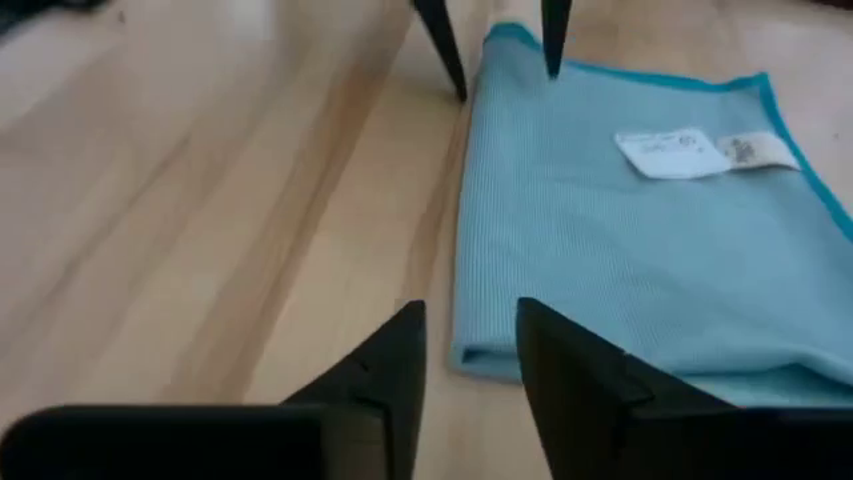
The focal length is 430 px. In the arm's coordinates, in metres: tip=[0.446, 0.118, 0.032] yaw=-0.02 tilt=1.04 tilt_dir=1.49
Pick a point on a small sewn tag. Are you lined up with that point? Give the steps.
Small sewn tag: at (756, 148)
Going straight down, the gripper lands at: (447, 377)
Error right in the picture ≈ 0.170 m
Error up in the picture ≈ 0.129 m
Picture right, in the arm's axes = (cos(yaw), sin(yaw)) = (cos(-0.02), sin(-0.02)) = (1.000, -0.020)
Picture up, in the arm's axes = (-sin(yaw), cos(yaw)) = (0.020, 1.000)
Move = error right × picture right + error up × picture up = 0.170 × (1.000, -0.020) + 0.129 × (0.020, 1.000) = (0.173, 0.126) m
Goal = tip + move = (0.446, 0.118) + (0.173, 0.126) = (0.619, 0.244) m
Distance to move = √(0.173² + 0.126²) = 0.214 m
Lined up (within 0.02 m)? 0.214 ≥ 0.02, so no
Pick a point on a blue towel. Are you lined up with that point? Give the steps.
Blue towel: at (697, 267)
Going straight down, the gripper lands at: (447, 377)
Error right in the picture ≈ 0.109 m
Error up in the picture ≈ 0.053 m
Picture right, in the arm's axes = (cos(yaw), sin(yaw)) = (cos(-0.02), sin(-0.02)) = (1.000, -0.020)
Picture up, in the arm's axes = (-sin(yaw), cos(yaw)) = (0.020, 1.000)
Move = error right × picture right + error up × picture up = 0.109 × (1.000, -0.020) + 0.053 × (0.020, 1.000) = (0.110, 0.051) m
Goal = tip + move = (0.446, 0.118) + (0.110, 0.051) = (0.556, 0.169) m
Distance to move = √(0.110² + 0.051²) = 0.121 m
Lined up (within 0.02 m)? 0.121 ≥ 0.02, so no
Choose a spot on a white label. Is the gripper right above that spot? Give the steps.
White label: at (676, 154)
Going straight down, the gripper lands at: (447, 377)
Error right in the picture ≈ 0.126 m
Error up in the picture ≈ 0.127 m
Picture right, in the arm's axes = (cos(yaw), sin(yaw)) = (cos(-0.02), sin(-0.02)) = (1.000, -0.020)
Picture up, in the arm's axes = (-sin(yaw), cos(yaw)) = (0.020, 1.000)
Move = error right × picture right + error up × picture up = 0.126 × (1.000, -0.020) + 0.127 × (0.020, 1.000) = (0.129, 0.124) m
Goal = tip + move = (0.446, 0.118) + (0.129, 0.124) = (0.575, 0.242) m
Distance to move = √(0.129² + 0.124²) = 0.179 m
Lined up (within 0.02 m)? 0.179 ≥ 0.02, so no
